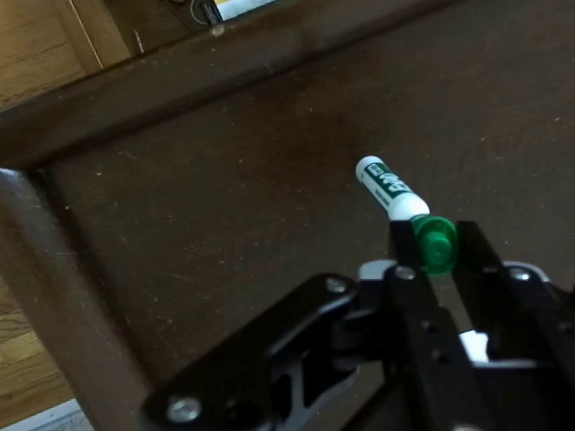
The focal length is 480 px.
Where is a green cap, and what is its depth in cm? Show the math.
Location: (437, 247)
Opposite edges: (430, 215), (445, 274)
Apparent size = √((445 - 430)² + (274 - 215)²) = 61 px
Real size ≈ 2.0 cm
Depth = focal length · real size / apparent size = 480 · 2.0 / 61 = 15.7 cm
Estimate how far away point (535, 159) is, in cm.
30.8
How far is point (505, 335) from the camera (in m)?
0.116
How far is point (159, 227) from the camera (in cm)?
29.1
